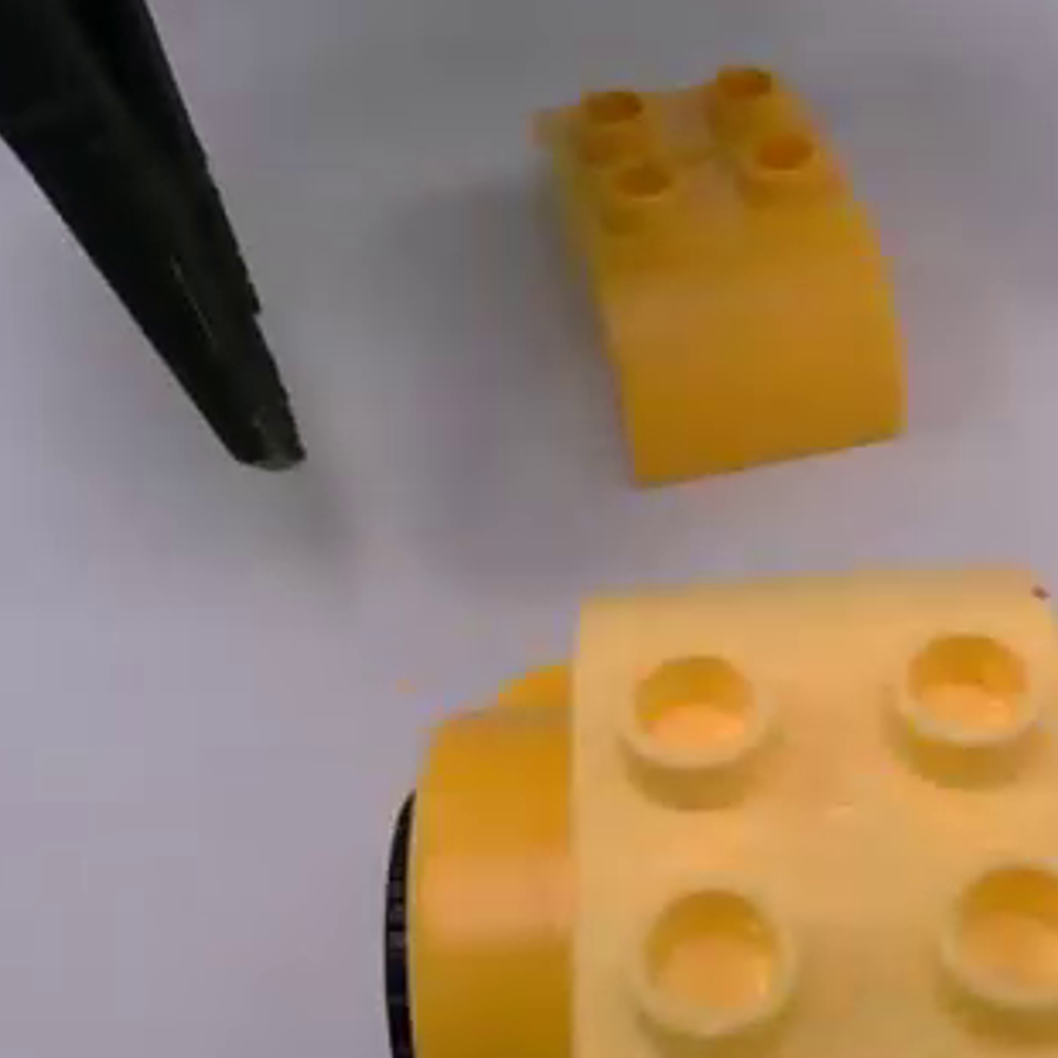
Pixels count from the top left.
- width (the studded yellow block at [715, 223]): 32 mm.
